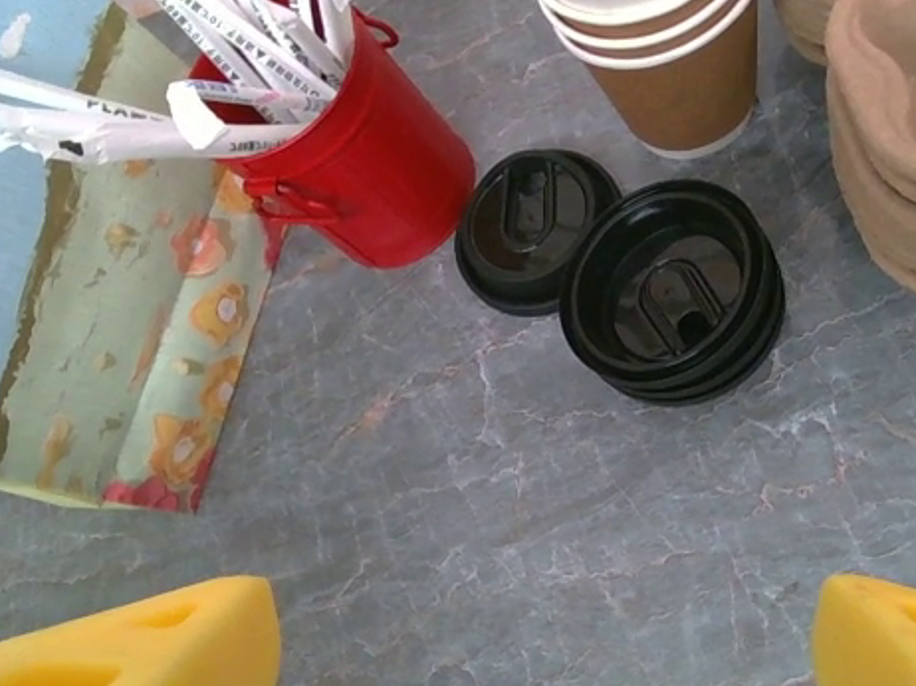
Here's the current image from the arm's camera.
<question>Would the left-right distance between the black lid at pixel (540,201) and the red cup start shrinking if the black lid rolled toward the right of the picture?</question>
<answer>no</answer>
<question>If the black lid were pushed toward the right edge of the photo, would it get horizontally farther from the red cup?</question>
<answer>yes</answer>
